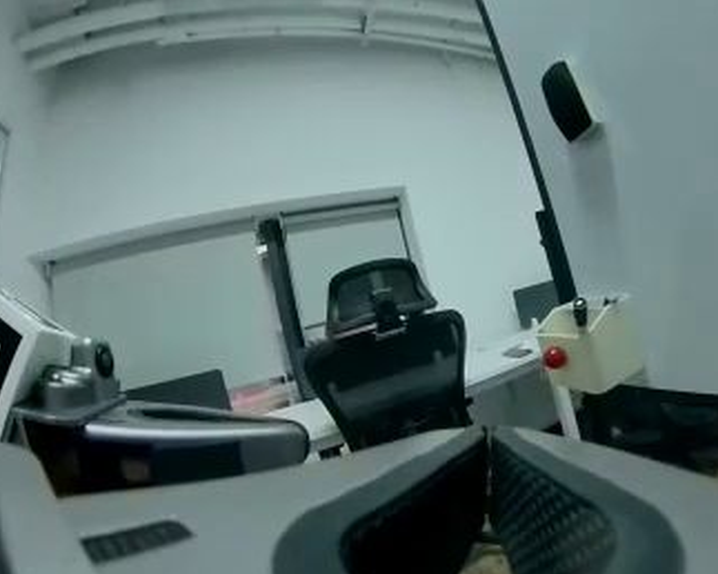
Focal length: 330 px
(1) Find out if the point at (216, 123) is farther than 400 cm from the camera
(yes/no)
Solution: no
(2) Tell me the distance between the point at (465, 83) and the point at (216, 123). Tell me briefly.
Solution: Around 171 cm.
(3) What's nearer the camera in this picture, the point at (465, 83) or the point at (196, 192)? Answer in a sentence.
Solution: It's the point at (196, 192).
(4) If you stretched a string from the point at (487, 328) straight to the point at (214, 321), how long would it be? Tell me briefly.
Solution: About 161 cm.
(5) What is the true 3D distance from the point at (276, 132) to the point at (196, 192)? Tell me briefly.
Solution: Roughly 56 cm.
